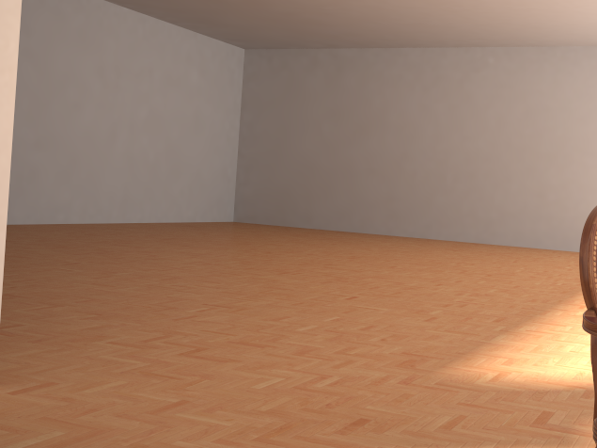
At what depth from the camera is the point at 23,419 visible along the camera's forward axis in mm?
3085

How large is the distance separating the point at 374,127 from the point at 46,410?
1508cm

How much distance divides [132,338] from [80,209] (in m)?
10.7

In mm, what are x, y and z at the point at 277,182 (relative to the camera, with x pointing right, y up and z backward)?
(-461, 950, -18924)

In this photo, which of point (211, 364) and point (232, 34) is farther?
point (232, 34)

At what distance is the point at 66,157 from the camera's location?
14.6m

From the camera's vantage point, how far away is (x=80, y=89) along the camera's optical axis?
14735 mm

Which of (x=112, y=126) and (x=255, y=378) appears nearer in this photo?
(x=255, y=378)

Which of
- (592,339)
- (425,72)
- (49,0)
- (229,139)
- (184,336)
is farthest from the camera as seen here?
(229,139)

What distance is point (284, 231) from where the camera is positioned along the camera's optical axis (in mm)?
16841

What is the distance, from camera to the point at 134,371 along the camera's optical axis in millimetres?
3917

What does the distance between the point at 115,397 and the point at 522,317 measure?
151 inches

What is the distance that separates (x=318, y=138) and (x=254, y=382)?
1488cm

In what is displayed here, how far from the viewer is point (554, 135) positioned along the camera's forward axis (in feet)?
52.6

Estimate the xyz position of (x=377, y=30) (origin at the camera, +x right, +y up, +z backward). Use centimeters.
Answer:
(152, 371, -1583)

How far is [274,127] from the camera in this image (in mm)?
18944

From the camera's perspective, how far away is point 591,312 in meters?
2.14

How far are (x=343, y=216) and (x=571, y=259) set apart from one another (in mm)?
5824

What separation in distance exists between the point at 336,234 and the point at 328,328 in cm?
1130

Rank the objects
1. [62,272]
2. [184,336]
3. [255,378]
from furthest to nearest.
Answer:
[62,272], [184,336], [255,378]

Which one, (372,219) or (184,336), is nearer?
(184,336)

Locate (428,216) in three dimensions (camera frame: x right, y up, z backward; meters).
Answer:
(2.71, 0.15, -17.26)

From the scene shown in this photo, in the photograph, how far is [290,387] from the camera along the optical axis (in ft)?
12.3
